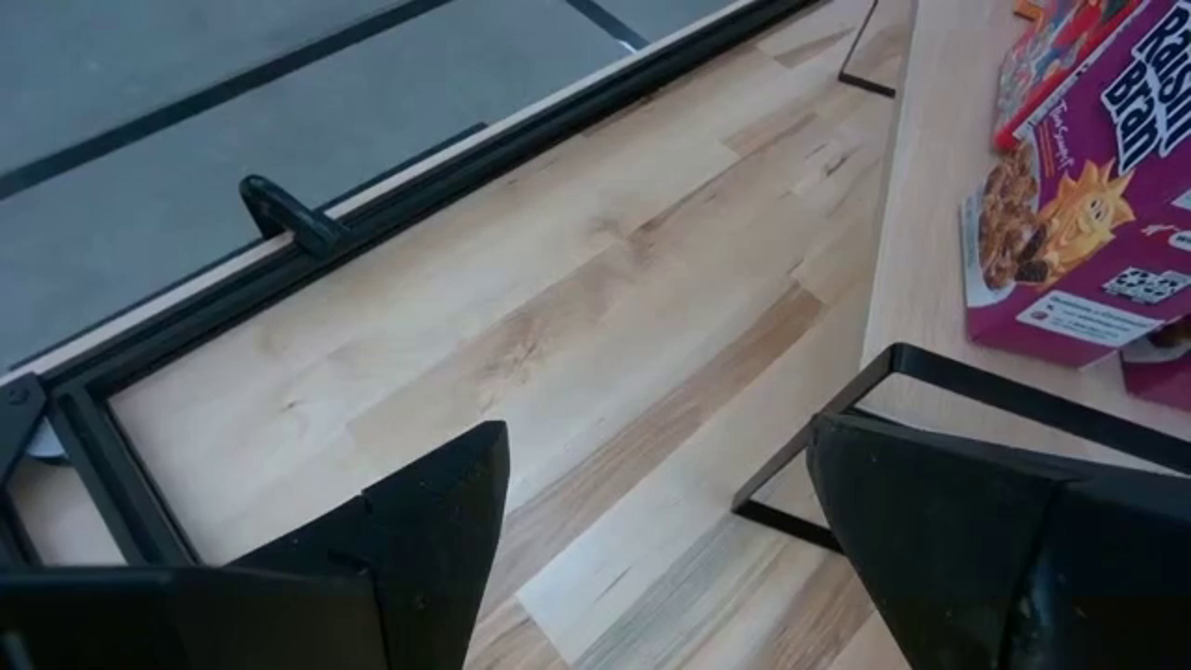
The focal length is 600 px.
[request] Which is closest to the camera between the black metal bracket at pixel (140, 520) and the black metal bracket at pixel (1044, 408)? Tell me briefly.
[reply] Looks like the black metal bracket at pixel (1044, 408).
